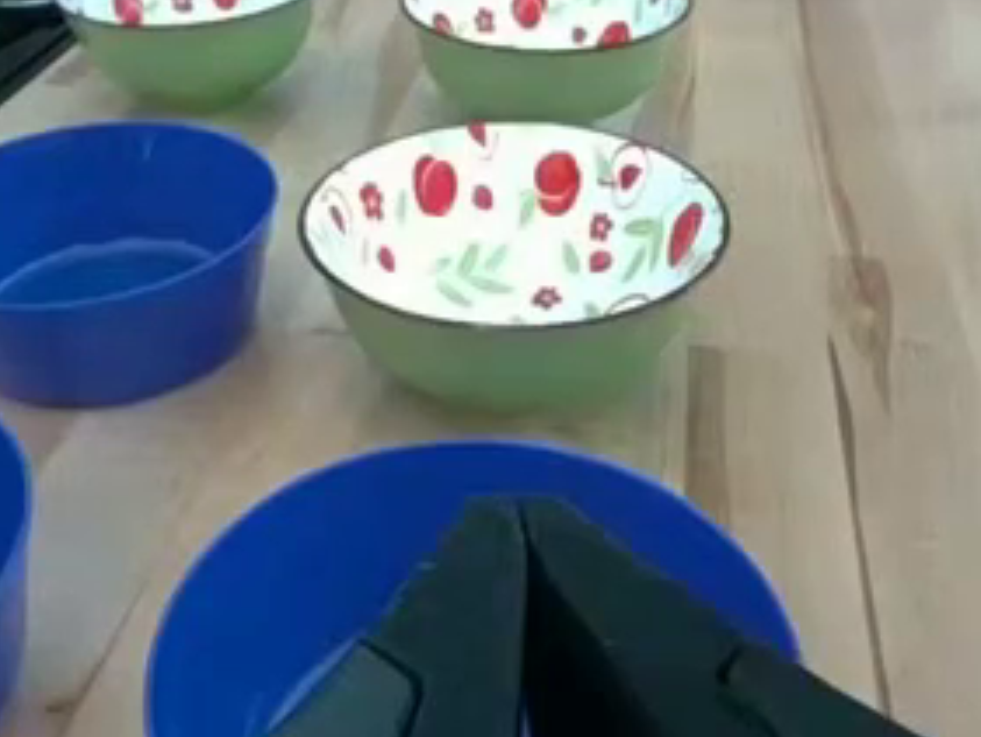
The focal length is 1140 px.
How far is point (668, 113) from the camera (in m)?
0.51
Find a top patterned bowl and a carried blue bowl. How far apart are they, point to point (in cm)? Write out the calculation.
Top patterned bowl: pixel (556, 8), depth ~ 52.5 cm
Carried blue bowl: pixel (301, 574), depth ~ 24.0 cm
Offset in the image plane ~ 22.7 cm
Depth offset = 52.5 - 24.0 = 28.5 cm
Straight-line distance = sqrt(offset in the image plane**2 + depth offset**2) = sqrt(22.7**2 + 28.5**2) = 36.4 cm
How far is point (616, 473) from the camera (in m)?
0.24
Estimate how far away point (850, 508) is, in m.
0.30
